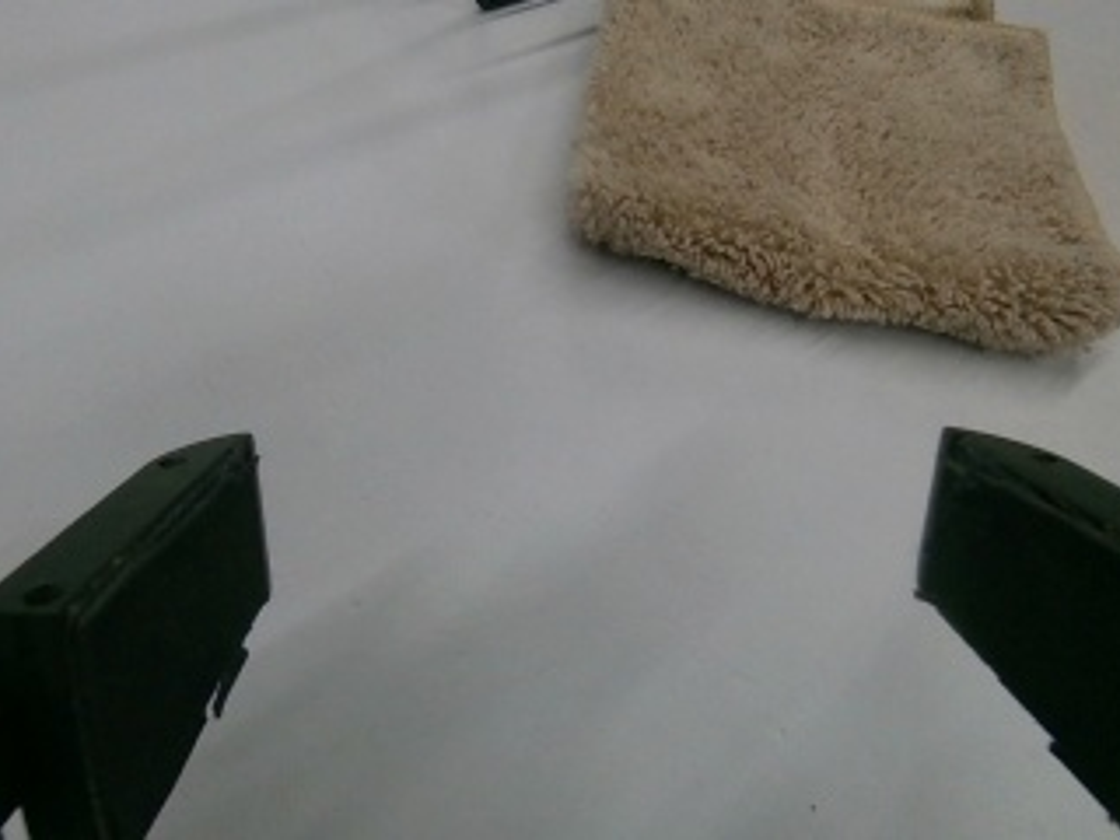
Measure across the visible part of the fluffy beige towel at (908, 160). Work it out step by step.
True span ≈ 12.6 cm
Edges: (589, 103), (1085, 192)
Span in the image = √((1085 - 589)² + (192 - 103)²) = 504 px
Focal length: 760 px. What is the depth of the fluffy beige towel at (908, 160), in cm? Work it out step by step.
Distance = focal length × true span / span in the image = 760 × 12.6 / 504 = 19.0 cm
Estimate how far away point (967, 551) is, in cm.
8.5
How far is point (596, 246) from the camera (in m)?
0.182
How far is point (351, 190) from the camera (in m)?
0.184
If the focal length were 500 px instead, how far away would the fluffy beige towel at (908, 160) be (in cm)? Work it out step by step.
Distance = focal length × true span / span in the image = 500 × 12.6 / 504 = 12.5 cm
